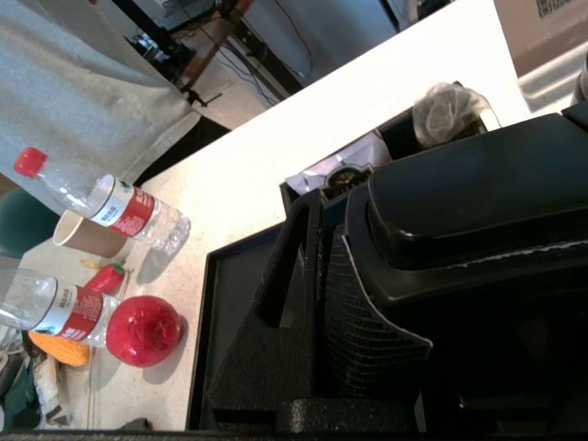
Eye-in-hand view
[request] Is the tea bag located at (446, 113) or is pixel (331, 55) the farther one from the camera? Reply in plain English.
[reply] Pixel (331, 55) sits farther back.
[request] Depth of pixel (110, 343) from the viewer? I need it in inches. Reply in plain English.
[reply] Approximately 18 in.
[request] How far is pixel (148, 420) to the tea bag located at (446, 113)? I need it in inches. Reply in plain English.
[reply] Around 17 in, point to point.
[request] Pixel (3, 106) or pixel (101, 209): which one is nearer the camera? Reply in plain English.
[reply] It looks like pixel (101, 209) is nearer.
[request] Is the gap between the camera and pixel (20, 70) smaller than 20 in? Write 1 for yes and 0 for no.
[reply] 0
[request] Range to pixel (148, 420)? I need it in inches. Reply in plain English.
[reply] Roughly 18 in from the viewpoint.
